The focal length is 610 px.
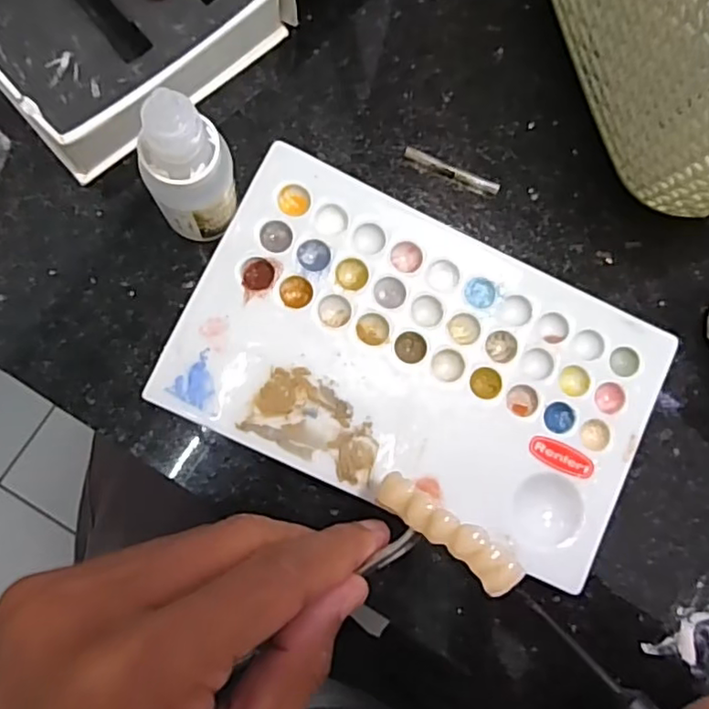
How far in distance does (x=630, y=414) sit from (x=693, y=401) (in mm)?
32

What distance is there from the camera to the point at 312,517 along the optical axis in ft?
0.671

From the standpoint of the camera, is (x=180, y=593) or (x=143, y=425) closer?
(x=180, y=593)

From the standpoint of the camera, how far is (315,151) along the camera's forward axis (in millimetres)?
213

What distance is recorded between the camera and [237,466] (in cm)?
20.1

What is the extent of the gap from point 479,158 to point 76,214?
14.0cm

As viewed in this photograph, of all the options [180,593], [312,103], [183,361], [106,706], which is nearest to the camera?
[106,706]

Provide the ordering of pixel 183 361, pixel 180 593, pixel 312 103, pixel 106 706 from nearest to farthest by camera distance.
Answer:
pixel 106 706, pixel 180 593, pixel 183 361, pixel 312 103

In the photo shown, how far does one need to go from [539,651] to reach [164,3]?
0.242m

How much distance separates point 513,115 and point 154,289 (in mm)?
141

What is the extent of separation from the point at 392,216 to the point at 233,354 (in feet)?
0.227

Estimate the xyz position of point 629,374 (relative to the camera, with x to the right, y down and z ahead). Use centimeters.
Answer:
(9.4, 0.7, 20.9)

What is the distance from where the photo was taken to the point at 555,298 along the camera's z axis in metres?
0.208

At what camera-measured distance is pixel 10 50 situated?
18.1cm

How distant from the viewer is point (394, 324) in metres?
0.201

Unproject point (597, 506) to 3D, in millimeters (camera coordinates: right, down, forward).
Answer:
(81, 51, 204)

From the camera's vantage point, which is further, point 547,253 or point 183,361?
point 547,253

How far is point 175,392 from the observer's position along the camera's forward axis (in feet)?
0.622

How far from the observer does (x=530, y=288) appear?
207 mm

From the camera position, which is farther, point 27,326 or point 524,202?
point 524,202

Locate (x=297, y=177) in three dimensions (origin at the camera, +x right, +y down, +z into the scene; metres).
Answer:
(-0.019, -0.058, 0.200)

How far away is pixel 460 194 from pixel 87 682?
0.180 m

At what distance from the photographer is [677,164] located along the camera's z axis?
0.186 meters
